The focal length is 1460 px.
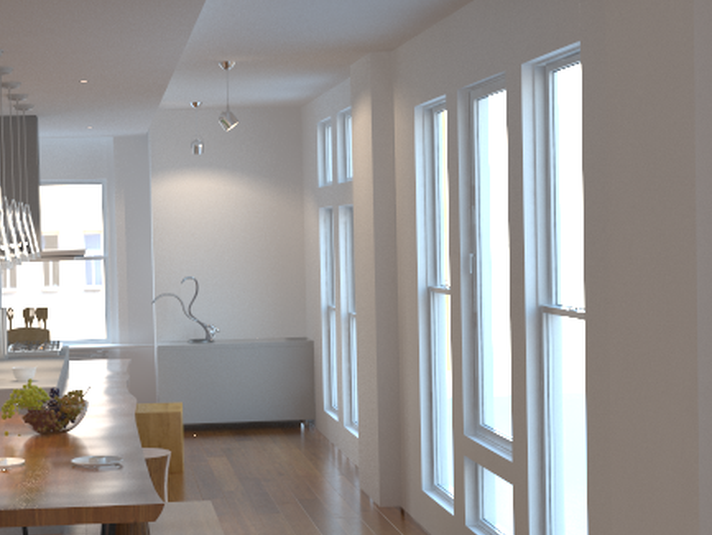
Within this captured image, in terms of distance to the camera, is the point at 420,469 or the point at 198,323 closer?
the point at 420,469

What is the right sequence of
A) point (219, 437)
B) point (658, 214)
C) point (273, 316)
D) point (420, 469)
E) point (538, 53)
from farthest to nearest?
point (273, 316)
point (219, 437)
point (420, 469)
point (538, 53)
point (658, 214)

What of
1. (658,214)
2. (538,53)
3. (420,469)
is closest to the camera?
(658,214)

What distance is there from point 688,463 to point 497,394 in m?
2.73

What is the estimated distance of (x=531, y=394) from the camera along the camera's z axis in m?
6.15

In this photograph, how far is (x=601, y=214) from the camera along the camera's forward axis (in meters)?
5.21

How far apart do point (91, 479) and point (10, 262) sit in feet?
4.09

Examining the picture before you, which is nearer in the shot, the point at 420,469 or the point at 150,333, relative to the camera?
the point at 420,469

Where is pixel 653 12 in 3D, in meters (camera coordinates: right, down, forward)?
(0.85, -0.73, 4.35)

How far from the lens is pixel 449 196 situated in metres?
7.38

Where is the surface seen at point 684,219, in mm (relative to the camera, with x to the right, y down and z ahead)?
(900, -130, 4164)

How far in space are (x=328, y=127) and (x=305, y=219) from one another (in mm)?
1154

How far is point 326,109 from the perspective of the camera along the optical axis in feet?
36.8

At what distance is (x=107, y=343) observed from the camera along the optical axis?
12956 millimetres

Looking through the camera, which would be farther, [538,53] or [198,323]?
[198,323]

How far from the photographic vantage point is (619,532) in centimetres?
474

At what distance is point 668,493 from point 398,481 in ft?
15.0

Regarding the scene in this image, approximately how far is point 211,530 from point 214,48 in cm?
308

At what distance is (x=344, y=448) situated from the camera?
35.5 feet

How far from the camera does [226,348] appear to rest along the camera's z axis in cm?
1211

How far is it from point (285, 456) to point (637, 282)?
255 inches

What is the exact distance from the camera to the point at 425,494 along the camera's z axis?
26.7 ft

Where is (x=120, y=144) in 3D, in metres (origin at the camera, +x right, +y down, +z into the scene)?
(-2.08, -1.09, 12.77)
